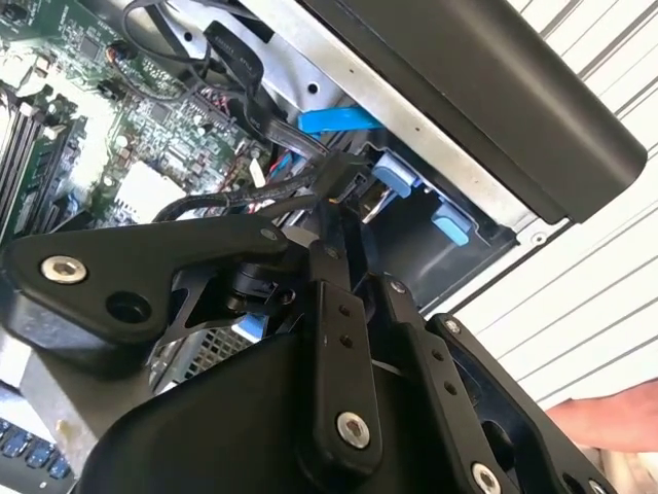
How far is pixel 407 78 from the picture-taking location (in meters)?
0.13

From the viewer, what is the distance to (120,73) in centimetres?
28.8

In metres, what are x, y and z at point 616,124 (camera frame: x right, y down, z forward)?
(0.095, -0.040, 0.133)

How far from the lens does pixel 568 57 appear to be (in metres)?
0.26

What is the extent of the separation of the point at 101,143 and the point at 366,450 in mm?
332

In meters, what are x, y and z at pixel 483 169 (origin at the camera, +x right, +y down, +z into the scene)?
(0.053, -0.026, 0.139)

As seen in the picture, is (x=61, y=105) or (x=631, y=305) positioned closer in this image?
(x=61, y=105)

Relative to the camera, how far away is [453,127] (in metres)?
0.13

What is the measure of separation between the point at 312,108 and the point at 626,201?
24.5 cm

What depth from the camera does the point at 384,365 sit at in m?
0.09

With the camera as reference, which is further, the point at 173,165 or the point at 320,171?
the point at 173,165

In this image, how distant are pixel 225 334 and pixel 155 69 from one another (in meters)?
0.19

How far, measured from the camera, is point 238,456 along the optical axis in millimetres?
61

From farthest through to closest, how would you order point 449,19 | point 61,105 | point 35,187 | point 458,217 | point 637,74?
point 35,187, point 61,105, point 637,74, point 458,217, point 449,19

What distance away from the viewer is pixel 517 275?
339 millimetres

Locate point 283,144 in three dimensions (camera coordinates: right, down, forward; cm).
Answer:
(-1.4, -3.1, 12.7)

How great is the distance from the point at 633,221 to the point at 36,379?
364mm

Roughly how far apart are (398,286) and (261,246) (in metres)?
0.05

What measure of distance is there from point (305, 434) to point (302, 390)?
1.0 centimetres

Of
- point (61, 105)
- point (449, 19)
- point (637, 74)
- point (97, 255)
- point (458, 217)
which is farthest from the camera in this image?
point (61, 105)

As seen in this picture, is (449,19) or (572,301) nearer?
(449,19)

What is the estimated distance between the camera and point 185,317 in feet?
0.33

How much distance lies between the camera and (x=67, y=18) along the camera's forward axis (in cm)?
27.4
